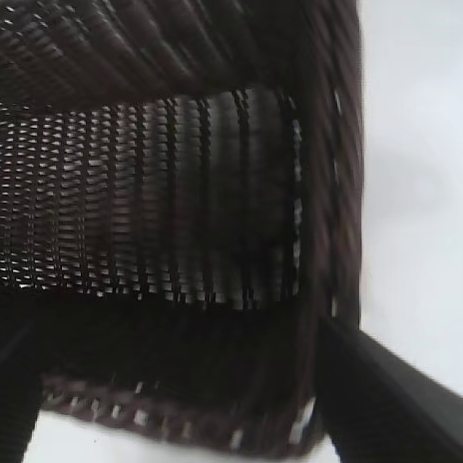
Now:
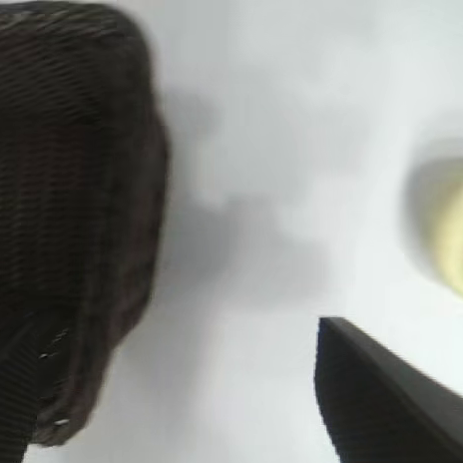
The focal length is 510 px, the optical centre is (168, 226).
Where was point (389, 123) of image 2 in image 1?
out of view
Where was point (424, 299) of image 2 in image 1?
out of view
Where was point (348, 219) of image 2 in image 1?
out of view
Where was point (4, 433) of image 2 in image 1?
on the gripper
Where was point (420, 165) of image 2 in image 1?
out of view
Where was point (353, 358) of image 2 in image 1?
on the gripper
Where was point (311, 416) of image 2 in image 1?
out of view
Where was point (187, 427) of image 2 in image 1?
out of view
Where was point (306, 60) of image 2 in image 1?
out of view
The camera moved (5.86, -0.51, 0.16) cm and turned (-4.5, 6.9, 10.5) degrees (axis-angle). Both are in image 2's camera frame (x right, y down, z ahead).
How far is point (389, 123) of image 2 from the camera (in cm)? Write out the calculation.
Match in image 1: out of view, so can't triangulate
Depth ~ 28.9 cm
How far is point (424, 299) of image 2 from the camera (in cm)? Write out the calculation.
Match in image 1: out of view, so can't triangulate
Depth ~ 27.0 cm
